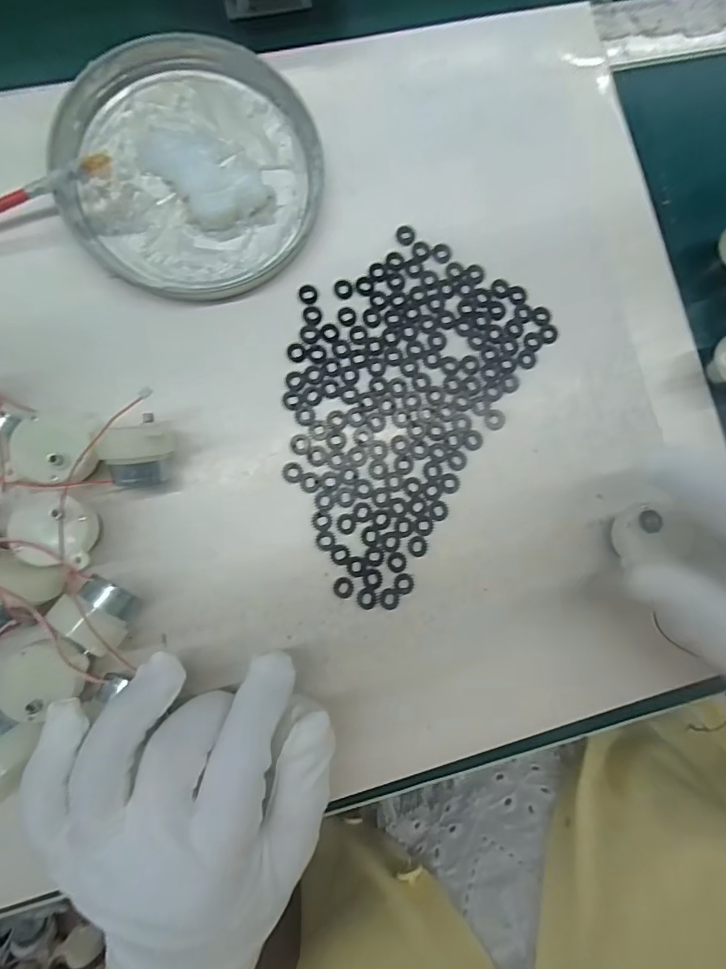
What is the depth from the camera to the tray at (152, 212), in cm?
23.5
